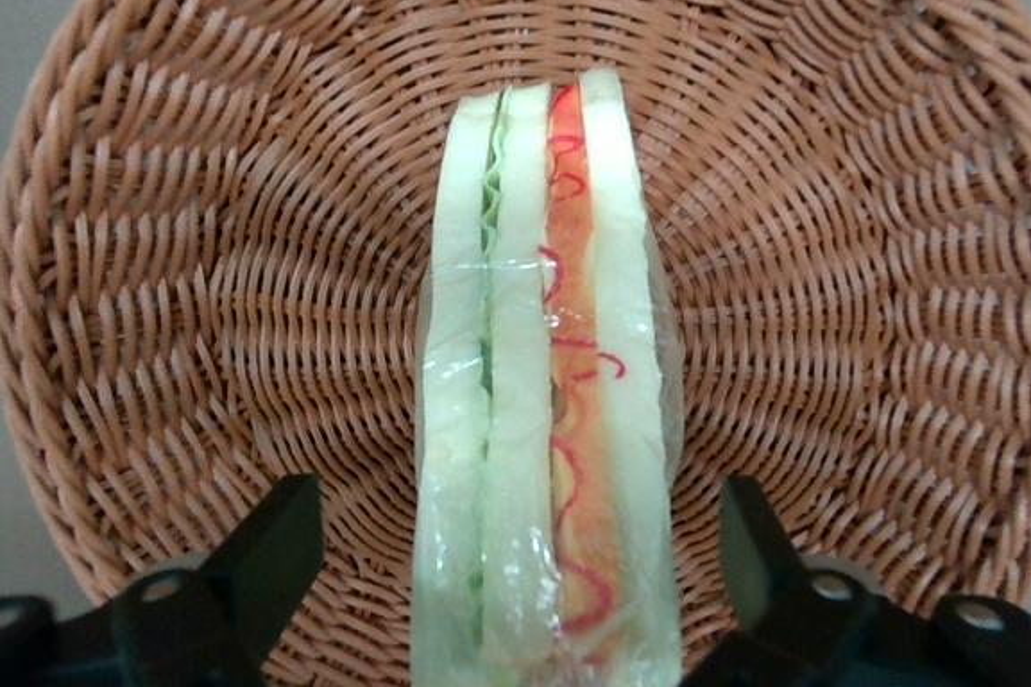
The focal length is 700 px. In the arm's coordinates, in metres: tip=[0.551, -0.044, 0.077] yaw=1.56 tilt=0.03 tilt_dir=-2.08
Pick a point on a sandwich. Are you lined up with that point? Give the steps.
Sandwich: pixel (546, 419)
Going straight down, the gripper lands at: (526, 489)
Gap right in the image ≈ 0.007 m
Gap up in the image ≈ 0.027 m
Image right, in the arm's axes = (cos(yaw), sin(yaw)) = (cos(1.56), sin(1.56)) = (0.011, 1.000)
Image up, in the arm's axes = (-sin(yaw), cos(yaw)) = (-1.000, 0.011)
Move = gap right × image right + gap up × image up = 0.007 × (0.011, 1.000) + 0.027 × (-1.000, 0.011) = (-0.027, 0.007) m
Goal = tip + move = (0.551, -0.044) + (-0.027, 0.007) = (0.524, -0.037) m
Length of the move = √((-0.027)² + 0.007²) = 0.028 m
Lined up (within 0.02 m)? 0.028 ≥ 0.02, so no
